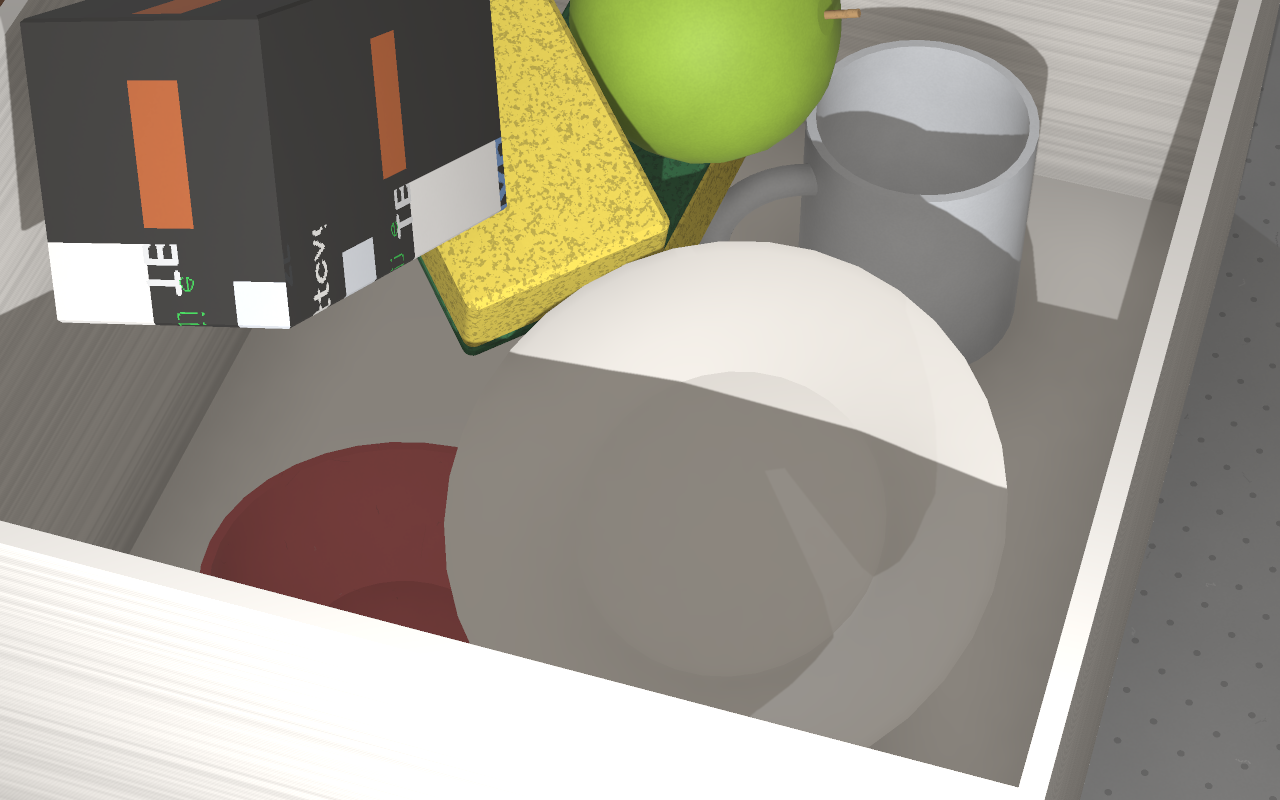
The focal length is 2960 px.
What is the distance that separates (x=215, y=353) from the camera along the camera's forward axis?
934 millimetres

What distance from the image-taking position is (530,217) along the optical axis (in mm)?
802

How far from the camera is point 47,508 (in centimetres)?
83.1

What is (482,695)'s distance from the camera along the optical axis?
61.5 cm

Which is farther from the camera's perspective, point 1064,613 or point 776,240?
point 776,240

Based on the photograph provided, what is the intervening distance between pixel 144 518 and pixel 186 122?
0.819 feet

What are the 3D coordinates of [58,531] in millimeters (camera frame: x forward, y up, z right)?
(842, -37, -166)

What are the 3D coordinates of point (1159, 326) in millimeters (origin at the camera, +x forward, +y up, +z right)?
(669, 17, 118)

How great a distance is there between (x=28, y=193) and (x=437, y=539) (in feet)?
0.540

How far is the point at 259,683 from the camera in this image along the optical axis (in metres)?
0.638

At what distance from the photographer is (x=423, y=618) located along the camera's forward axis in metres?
0.847

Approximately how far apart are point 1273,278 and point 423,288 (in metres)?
0.281

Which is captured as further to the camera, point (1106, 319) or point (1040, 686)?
point (1106, 319)

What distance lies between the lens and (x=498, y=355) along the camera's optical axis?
0.954 metres

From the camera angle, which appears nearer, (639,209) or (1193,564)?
(639,209)

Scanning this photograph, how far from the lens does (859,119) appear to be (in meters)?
0.950

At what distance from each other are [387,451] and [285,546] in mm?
40
